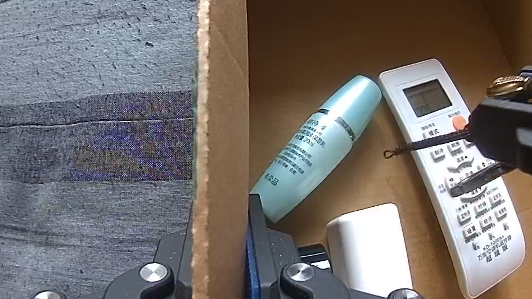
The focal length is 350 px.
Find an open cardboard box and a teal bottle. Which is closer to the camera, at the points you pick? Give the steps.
Open cardboard box: at (222, 41), depth: about 9.1 cm
Teal bottle: at (313, 149), depth: about 15.5 cm
Depths: 9.1 < 15.5
Closer: open cardboard box
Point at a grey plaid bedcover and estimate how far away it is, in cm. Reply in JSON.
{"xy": [3, 8], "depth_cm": 24.8}
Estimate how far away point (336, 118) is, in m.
0.159
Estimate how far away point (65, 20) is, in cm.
23.3
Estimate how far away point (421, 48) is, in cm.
20.0
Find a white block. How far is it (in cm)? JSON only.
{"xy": [369, 247], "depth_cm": 12.3}
